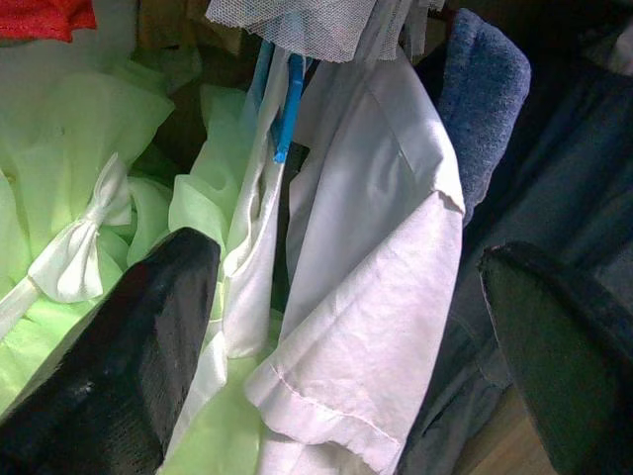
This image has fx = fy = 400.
If you measured straight from point [499, 274] to point [351, 393] with a ruler, what would you get? Answer in a sentence.
Answer: The distance of point [499, 274] from point [351, 393] is about 0.157 m.
need distance point [323, 399] to point [443, 171]
Answer in a sentence.
Answer: Measured in 3D, the distance from point [323, 399] to point [443, 171] is 0.139 m.
Between point [369, 334] and point [216, 188], what's the distance? Answer in a sentence.
Answer: The 3D distance between point [369, 334] and point [216, 188] comes to 0.144 m.
Point [351, 393] is how far from the camera? Answer in a sentence.
Answer: Point [351, 393] sits 0.226 m from the camera.
How far away does point [499, 274] sit from the point where this was shot? Answer in a sentence.
Answer: From the lens, point [499, 274] is about 0.093 m away.
depth from camera for point [494, 114]
Answer in a sentence.
Answer: Along the camera's viewing axis, point [494, 114] is 0.212 m out.
Could you estimate how far point [369, 334] is from the camera? Answer in a sentence.
Answer: From where the picture was taken, point [369, 334] is about 0.220 m away.
Of point [323, 399] and point [216, 188], which sits deeper in the scene? Answer in a sentence.
Answer: Between point [216, 188] and point [323, 399], the one that lies farther from the camera is point [216, 188].
